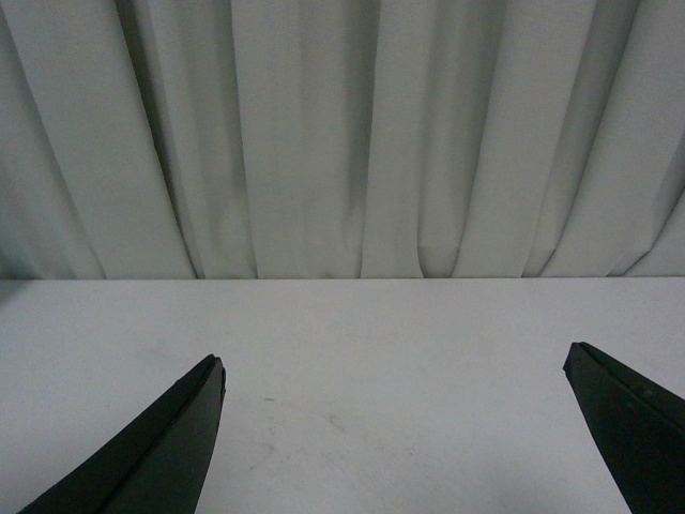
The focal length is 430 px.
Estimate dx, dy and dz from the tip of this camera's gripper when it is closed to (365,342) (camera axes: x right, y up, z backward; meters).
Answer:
(0.018, -0.070, -0.396)

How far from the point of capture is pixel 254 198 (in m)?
0.515

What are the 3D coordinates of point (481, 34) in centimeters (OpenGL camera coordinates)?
(14.1, 23.2, -43.2)

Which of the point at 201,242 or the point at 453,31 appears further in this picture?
the point at 201,242

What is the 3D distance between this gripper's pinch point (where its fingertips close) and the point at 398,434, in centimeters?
31.9

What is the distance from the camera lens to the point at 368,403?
0.418 m

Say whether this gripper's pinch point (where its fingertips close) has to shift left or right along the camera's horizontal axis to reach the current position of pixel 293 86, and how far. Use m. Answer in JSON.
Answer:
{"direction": "left", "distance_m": 0.058}

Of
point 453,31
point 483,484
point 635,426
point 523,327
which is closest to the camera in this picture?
point 635,426

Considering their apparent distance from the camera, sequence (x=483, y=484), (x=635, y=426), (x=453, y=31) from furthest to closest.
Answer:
1. (x=453, y=31)
2. (x=483, y=484)
3. (x=635, y=426)

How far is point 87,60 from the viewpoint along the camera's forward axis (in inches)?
16.71

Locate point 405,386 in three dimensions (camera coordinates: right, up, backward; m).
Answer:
(0.064, -0.127, -0.437)

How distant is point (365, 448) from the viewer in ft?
1.226

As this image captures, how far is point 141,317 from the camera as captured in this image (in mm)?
536

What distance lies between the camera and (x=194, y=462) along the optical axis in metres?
0.083

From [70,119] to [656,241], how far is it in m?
0.733

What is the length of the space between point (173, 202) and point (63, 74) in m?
0.175

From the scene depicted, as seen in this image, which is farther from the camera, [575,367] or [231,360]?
[231,360]

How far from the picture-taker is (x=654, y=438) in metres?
0.075

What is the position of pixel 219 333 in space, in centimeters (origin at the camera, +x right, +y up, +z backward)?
(-14.8, -8.6, -51.1)

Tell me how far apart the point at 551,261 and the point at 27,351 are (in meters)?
0.670

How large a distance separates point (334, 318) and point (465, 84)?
30.8 cm

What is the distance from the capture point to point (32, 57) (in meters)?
0.422

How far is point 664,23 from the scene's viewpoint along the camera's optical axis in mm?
398

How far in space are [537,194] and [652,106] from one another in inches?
5.42

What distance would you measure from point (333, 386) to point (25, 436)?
0.291 meters

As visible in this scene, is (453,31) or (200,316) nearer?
(453,31)

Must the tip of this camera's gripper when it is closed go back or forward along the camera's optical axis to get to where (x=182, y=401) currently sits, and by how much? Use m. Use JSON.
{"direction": "back", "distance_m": 0.020}
